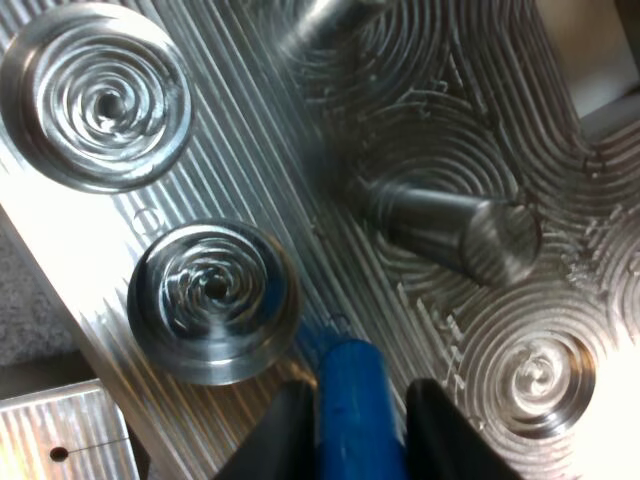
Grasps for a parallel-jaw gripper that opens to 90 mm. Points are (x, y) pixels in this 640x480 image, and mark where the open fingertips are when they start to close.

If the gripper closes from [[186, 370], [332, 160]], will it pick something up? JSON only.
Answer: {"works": false, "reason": "misses"}

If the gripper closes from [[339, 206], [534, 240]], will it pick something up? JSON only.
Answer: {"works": true}

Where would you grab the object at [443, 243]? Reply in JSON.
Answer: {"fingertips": [[412, 303], [469, 143]]}

